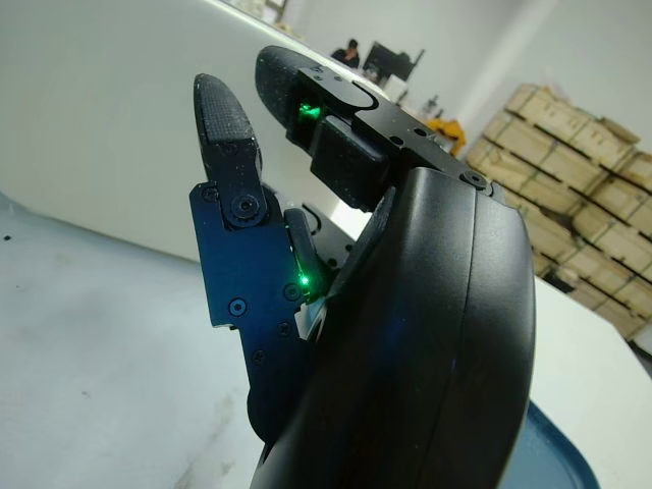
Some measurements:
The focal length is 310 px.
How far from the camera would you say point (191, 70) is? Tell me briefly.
It's roughly 0.199 m from the lens.

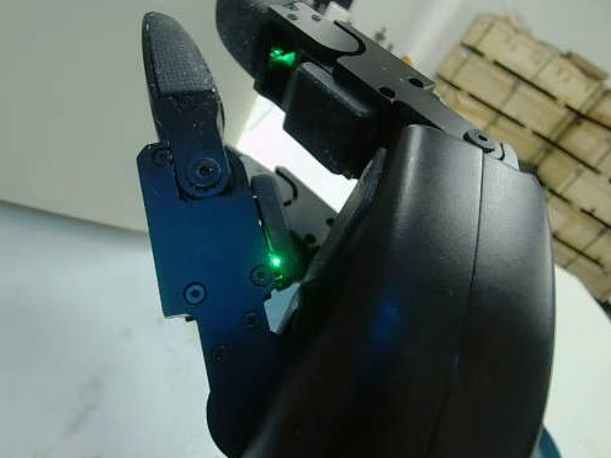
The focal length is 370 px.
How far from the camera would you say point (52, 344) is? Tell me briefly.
It's roughly 0.214 m from the lens.

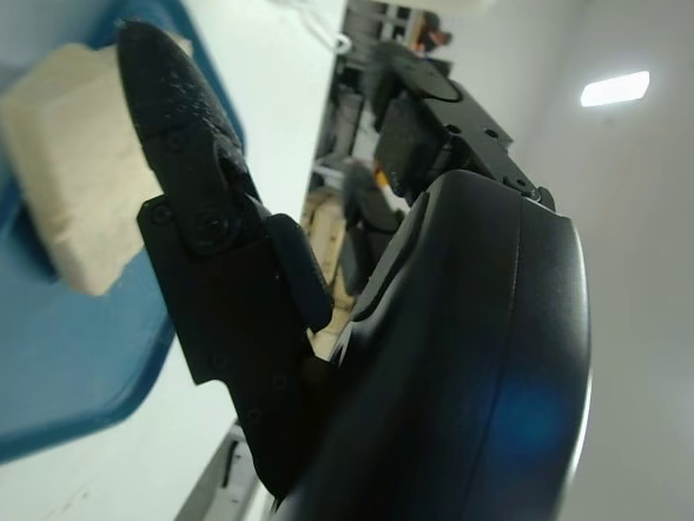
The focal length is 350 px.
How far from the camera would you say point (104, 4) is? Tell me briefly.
It's roughly 0.157 m from the lens.

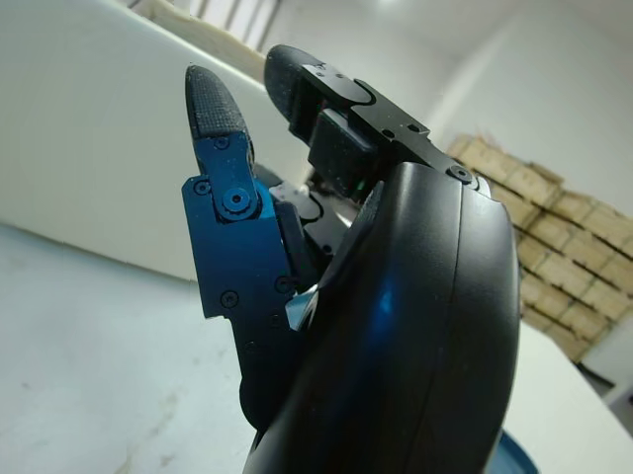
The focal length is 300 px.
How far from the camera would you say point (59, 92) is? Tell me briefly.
It's roughly 0.228 m from the lens.

